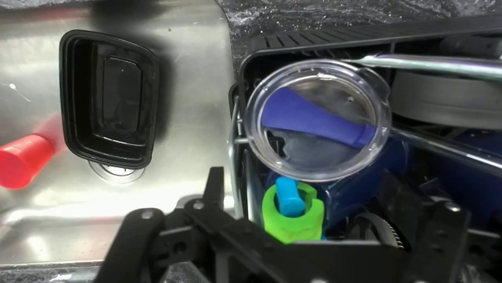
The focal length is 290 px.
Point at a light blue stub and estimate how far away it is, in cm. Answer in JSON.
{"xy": [290, 199], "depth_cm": 16.1}
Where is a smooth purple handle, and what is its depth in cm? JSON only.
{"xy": [314, 120], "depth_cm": 18.3}
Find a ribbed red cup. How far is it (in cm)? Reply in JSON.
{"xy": [23, 161], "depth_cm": 48.7}
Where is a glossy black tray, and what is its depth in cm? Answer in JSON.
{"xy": [122, 98], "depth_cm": 51.6}
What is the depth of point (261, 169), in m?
0.23
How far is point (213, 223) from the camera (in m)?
0.10
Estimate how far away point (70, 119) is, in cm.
49.4
